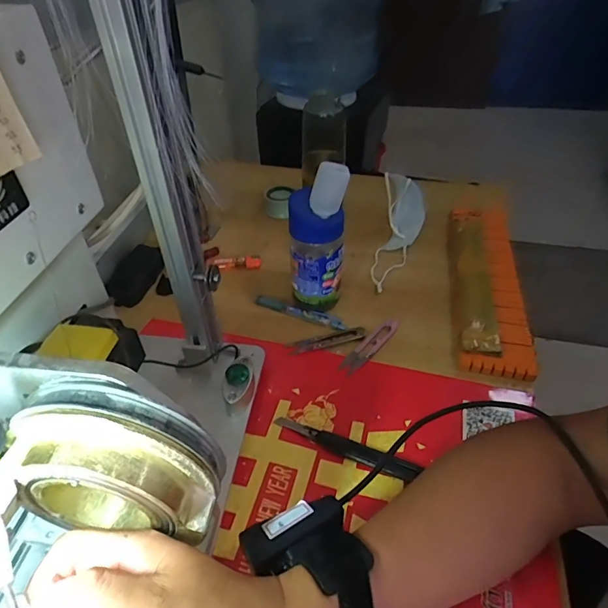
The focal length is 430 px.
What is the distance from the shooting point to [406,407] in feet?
1.498

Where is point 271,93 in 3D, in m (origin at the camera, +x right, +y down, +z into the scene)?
(-0.079, -0.505, 1.038)

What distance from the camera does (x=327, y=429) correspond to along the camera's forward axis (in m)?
0.442

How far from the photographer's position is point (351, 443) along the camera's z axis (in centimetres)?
42.3

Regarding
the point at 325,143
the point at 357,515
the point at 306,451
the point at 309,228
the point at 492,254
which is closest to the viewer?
the point at 357,515

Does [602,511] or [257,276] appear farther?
[257,276]

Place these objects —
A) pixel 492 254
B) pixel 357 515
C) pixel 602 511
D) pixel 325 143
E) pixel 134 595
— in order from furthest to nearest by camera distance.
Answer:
pixel 325 143, pixel 492 254, pixel 357 515, pixel 602 511, pixel 134 595

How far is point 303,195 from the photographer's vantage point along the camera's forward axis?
490 mm

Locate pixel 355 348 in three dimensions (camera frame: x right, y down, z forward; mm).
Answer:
(61, 53, 518)

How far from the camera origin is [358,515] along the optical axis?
37.6 cm

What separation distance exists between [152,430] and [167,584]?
0.235 feet

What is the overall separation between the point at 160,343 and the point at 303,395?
0.177 meters

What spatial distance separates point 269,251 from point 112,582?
0.522 metres

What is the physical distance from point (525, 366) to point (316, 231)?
0.914 feet

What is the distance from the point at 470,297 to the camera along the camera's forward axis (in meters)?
0.571

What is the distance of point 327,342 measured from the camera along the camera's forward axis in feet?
1.720

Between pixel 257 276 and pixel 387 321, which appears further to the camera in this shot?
pixel 257 276

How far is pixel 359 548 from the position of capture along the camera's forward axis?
253 millimetres

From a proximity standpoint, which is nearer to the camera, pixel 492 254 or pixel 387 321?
pixel 387 321

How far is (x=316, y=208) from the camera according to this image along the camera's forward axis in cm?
48.9

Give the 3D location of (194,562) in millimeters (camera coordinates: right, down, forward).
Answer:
(-56, 132, 220)

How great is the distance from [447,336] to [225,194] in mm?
451

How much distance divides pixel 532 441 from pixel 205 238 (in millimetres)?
534
